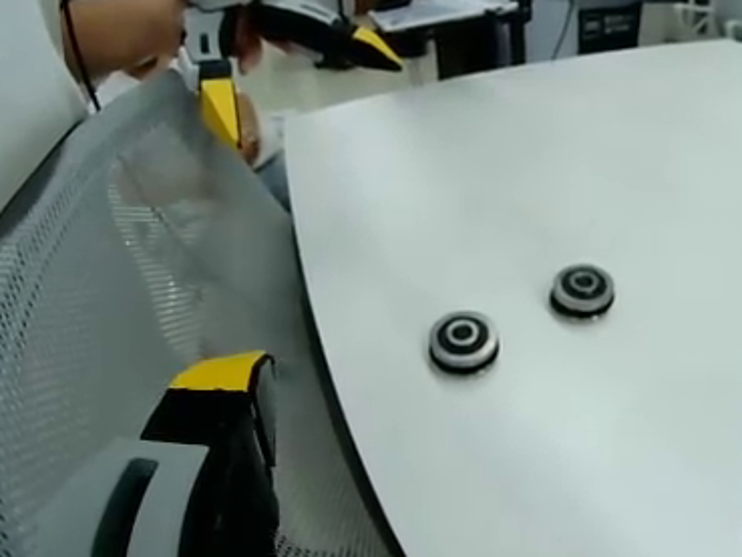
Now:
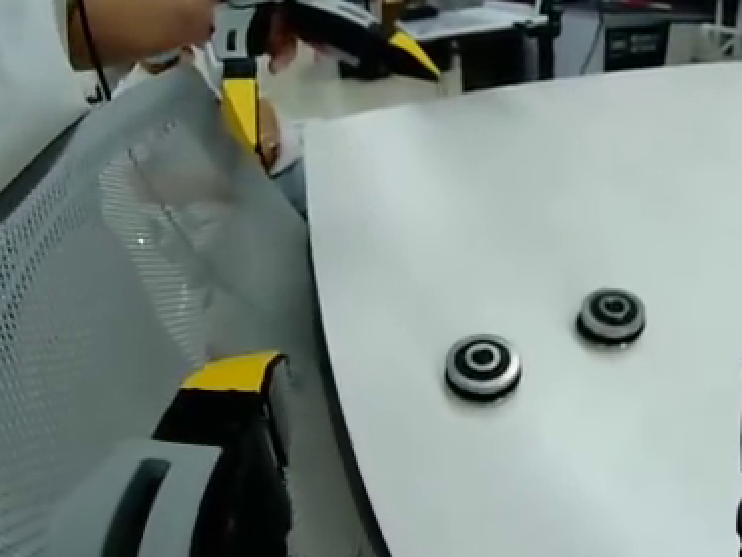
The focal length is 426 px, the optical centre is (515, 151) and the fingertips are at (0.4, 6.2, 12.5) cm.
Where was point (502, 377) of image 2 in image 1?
[481, 351]
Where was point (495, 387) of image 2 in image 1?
[475, 360]
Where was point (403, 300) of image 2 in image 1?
[386, 283]
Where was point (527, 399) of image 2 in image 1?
[505, 371]
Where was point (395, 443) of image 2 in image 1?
[385, 417]
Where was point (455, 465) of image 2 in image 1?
[442, 435]
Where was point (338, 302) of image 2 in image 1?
[326, 289]
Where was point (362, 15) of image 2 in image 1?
[325, 12]
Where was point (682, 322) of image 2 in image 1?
[653, 297]
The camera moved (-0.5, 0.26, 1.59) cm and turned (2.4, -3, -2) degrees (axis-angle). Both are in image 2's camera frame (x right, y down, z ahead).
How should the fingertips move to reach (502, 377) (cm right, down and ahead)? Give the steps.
Same point in image 1: (481, 351)
Lens distortion: too large to triangulate
Depth by eye ≈ 20.5 cm
Right of the camera ≈ -0.7 cm
Down from the camera ≈ 12.1 cm
From the fingertips = (right, down, depth) - fingertips = (-0.7, 12.1, 20.5) - (0.4, 6.2, 12.5) = (-1.1, 5.9, 8.0) cm
Between the fingers? no
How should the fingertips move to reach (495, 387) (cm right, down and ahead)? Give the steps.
Same point in image 1: (475, 360)
Lens distortion: too large to triangulate
Depth by eye ≈ 20.1 cm
Right of the camera ≈ -1.1 cm
Down from the camera ≈ 12.5 cm
From the fingertips = (right, down, depth) - fingertips = (-1.1, 12.5, 20.1) - (0.4, 6.2, 12.5) = (-1.5, 6.3, 7.6) cm
Between the fingers? no
